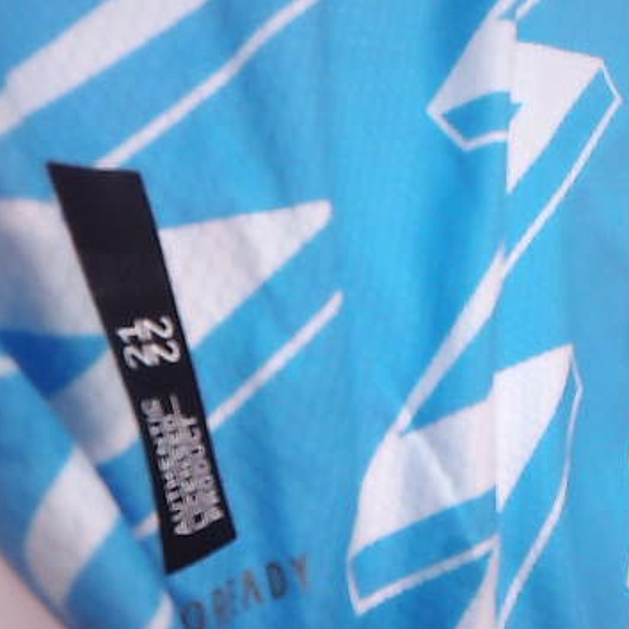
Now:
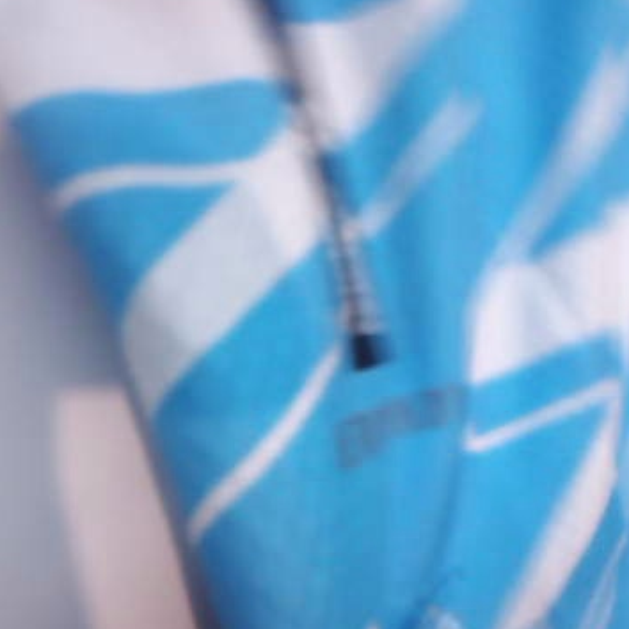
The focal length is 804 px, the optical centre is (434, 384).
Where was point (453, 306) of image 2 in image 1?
[336, 495]
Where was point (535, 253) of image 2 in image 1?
[419, 422]
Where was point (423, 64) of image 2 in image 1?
[305, 267]
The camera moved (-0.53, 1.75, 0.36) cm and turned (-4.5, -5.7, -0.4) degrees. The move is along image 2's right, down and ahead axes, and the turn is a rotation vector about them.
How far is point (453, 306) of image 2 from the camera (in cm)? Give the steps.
Same point in image 1: (336, 495)
Lens distortion: small
Corrected for the turn = (336, 495) rotated by (4.5, 5.7, 0.4) degrees = (416, 430)
Disparity in y = 430 - 306 = 124 px
Pixels from centre = 430 - 384 = 46 px
Depth = (focal length · move down - pixels from centre · move ahead) / disparity = (804 · 1.75 - 46 · 0.36) / 124 = (1407 - 16.56) / 124 = 1390.44 / 124 = 11.2 cm
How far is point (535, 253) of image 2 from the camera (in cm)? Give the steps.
Same point in image 1: (419, 422)
Lens distortion: small
Corrected for the turn = (419, 422) rotated by (4.5, 5.7, 0.4) degrees = (499, 359)
Disparity in y = 359 - 253 = 106 px
Pixels from centre = 359 - 384 = -25 px
Depth = (focal length · move down - pixels from centre · move ahead) / disparity = (804 · 1.75 - (-25) · 0.36) / 106 = (1407 - (-9)) / 106 = 1416 / 106 = 13.4 cm
